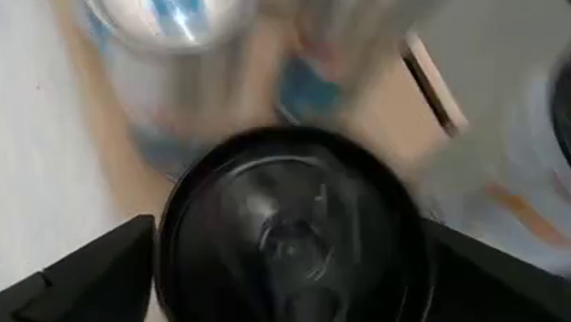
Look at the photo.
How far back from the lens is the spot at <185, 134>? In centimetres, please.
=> 19.2 cm
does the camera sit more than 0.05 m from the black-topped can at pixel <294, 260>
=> yes
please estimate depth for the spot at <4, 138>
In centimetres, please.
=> 27.7 cm
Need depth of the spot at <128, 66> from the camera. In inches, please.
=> 5.6 in
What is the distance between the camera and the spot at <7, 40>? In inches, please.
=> 11.7 in
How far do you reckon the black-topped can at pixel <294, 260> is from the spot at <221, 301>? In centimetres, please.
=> 1.6 cm
